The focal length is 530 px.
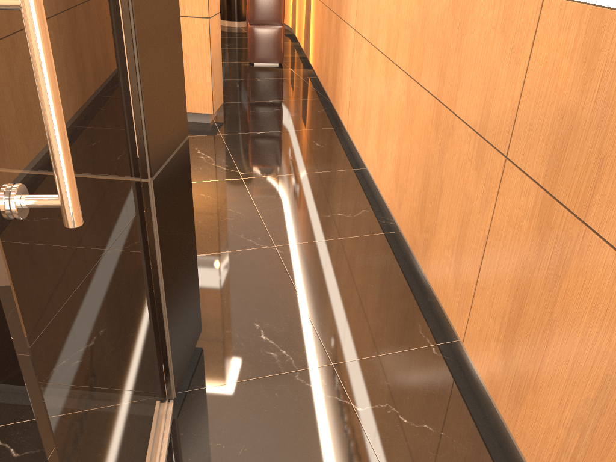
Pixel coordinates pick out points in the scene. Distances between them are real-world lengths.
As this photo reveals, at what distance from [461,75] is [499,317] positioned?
3.27ft

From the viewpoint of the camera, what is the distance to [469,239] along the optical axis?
2149mm

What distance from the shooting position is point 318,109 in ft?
18.3

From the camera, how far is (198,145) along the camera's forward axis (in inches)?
176

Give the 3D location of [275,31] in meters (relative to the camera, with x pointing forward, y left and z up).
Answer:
(7.09, 0.43, 2.65)

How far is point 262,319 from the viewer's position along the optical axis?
249 centimetres

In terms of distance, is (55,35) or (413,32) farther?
(413,32)

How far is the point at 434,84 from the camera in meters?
2.52

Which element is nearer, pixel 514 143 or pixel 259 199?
pixel 514 143

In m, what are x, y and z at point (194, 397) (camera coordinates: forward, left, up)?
(2.05, 0.44, -0.64)

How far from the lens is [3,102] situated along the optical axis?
2.18ft

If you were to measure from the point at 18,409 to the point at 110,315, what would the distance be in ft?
3.69

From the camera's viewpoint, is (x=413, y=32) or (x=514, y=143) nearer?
(x=514, y=143)

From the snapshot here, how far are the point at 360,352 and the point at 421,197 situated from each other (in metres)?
0.89

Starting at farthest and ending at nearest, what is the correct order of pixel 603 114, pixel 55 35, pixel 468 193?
pixel 468 193 → pixel 603 114 → pixel 55 35

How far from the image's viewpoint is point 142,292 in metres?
1.54

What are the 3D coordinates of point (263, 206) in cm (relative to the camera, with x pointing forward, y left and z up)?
(352, 30, 16)

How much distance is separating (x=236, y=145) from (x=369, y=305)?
2.37 meters

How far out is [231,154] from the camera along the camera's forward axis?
4330 millimetres

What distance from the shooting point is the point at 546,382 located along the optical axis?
1613mm

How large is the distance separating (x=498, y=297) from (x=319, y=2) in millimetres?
5151

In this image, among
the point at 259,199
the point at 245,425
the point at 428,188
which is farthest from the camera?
the point at 259,199

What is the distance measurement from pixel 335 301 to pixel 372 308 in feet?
0.61
